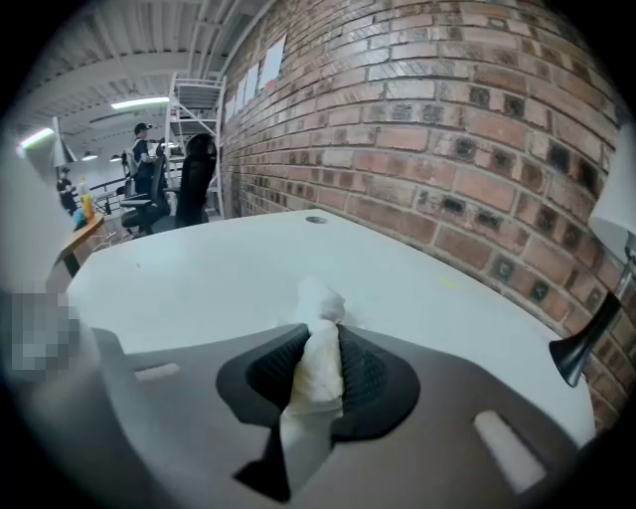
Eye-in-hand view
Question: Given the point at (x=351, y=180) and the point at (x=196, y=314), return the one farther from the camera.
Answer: point at (x=351, y=180)

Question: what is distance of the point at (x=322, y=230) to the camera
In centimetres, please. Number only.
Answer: 32.0

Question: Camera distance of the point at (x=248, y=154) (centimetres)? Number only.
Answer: 81.8

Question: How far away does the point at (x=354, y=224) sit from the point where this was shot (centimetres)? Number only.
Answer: 38.9

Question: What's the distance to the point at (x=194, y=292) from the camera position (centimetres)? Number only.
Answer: 12.4

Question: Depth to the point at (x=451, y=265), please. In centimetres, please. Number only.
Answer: 25.4

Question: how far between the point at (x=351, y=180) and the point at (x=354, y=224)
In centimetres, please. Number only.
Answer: 12.1

